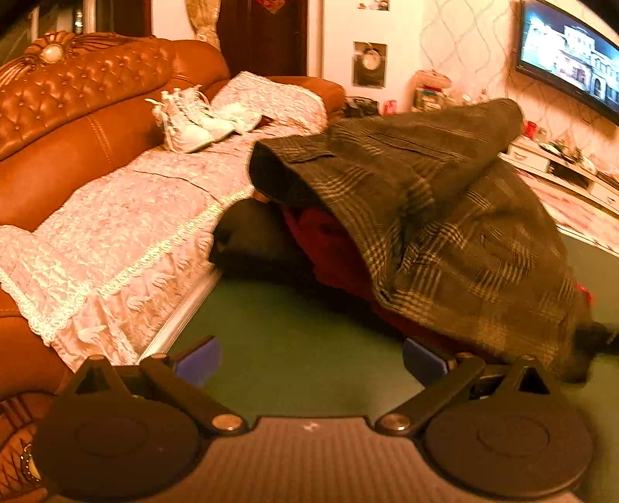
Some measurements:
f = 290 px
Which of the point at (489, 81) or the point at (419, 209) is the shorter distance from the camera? The point at (419, 209)
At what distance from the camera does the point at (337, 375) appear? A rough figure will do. Approx. 8 in
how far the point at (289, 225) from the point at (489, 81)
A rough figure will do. Approx. 92 in
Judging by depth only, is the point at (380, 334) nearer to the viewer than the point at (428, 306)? No
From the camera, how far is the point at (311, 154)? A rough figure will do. Approx. 9 in
